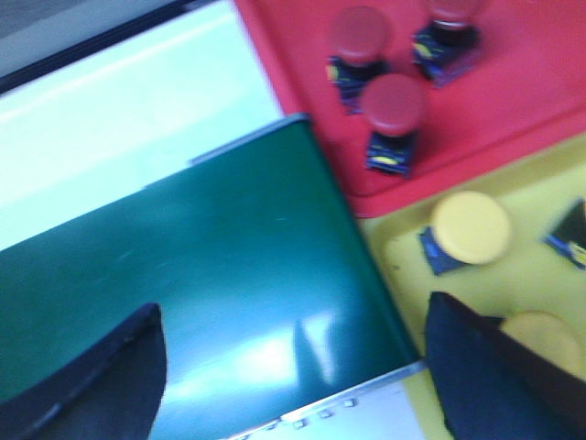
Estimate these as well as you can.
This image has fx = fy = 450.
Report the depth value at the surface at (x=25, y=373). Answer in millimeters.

258

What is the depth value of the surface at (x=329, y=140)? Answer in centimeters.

34.0

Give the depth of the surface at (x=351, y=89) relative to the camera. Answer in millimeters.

311

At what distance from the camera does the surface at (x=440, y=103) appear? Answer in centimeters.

33.5

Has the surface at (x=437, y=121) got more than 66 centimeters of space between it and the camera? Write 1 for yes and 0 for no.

0

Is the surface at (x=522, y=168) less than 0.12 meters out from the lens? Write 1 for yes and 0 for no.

0

